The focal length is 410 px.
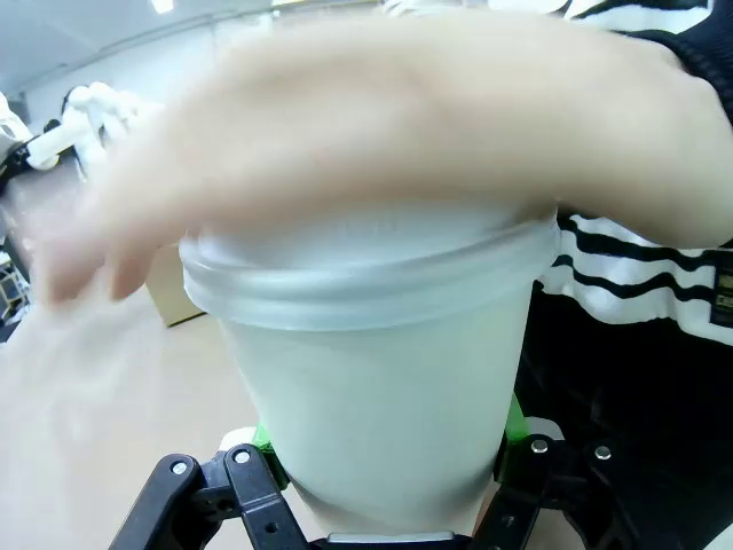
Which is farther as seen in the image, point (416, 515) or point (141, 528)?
point (416, 515)

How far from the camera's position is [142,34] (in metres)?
4.354

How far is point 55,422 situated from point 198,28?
5.926 metres

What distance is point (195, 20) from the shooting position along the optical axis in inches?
178.24

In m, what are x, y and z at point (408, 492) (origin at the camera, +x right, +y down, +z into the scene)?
(0.010, 0.052, 0.095)

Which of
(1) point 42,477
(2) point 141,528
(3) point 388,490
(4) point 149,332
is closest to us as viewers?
(2) point 141,528

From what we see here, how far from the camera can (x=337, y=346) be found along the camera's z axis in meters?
0.068

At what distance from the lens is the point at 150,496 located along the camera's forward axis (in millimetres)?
81

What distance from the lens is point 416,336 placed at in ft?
0.219

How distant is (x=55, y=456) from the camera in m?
0.277

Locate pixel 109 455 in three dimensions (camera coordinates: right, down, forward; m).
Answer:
(-0.211, 0.141, 0.276)

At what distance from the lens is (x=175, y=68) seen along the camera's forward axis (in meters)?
4.742

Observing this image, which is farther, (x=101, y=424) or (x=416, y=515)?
(x=101, y=424)

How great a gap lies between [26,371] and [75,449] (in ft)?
0.793

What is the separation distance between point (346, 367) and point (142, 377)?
15.05 inches

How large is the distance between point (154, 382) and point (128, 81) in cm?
598.0

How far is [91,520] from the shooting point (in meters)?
0.216

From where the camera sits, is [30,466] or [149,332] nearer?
[30,466]

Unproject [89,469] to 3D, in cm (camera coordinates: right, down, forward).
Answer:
(-22.6, 15.1, 26.3)

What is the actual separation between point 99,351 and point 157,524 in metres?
0.460

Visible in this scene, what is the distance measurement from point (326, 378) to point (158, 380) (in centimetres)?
35.8

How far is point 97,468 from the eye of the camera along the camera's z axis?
0.865 feet

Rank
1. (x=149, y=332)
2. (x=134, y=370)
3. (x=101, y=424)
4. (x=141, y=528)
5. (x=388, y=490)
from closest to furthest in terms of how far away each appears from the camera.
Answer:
(x=141, y=528), (x=388, y=490), (x=101, y=424), (x=134, y=370), (x=149, y=332)
